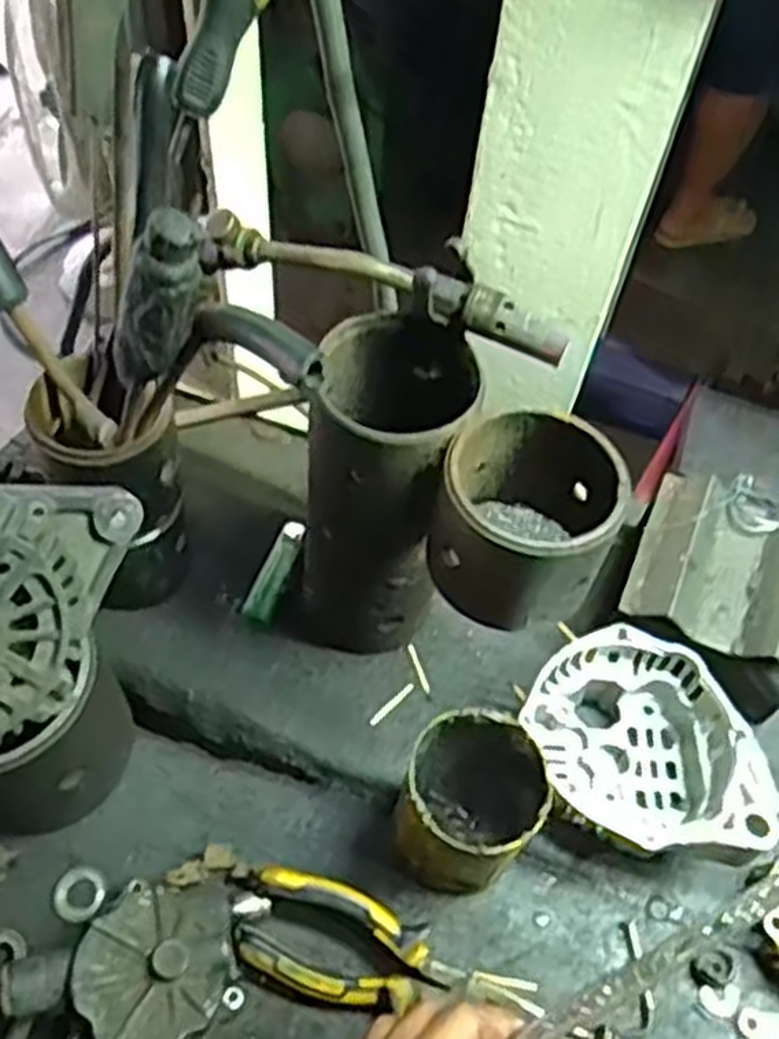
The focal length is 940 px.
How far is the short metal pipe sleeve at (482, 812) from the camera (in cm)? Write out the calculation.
Edge pixels: (472, 708), (472, 893)
True span ≈ 10.4 cm
Apparent span = 893 - 708 = 185 px
Depth = focal length × true span / apparent span = 940 × 10.4 / 185 = 52.8 cm
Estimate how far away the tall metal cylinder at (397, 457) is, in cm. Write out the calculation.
Edge pixels: (410, 316), (350, 652)
True span ≈ 20.6 cm
Apparent span = √((410 - 350)² + (652 - 316)²) = 341 px
Depth = focal length × true span / apparent span = 940 × 20.6 / 341 = 56.8 cm
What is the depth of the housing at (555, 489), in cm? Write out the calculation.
Edge pixels: (525, 409), (525, 628)
True span ≈ 11.1 cm
Apparent span = 628 - 409 = 219 px
Depth = focal length × true span / apparent span = 940 × 11.1 / 219 = 47.6 cm
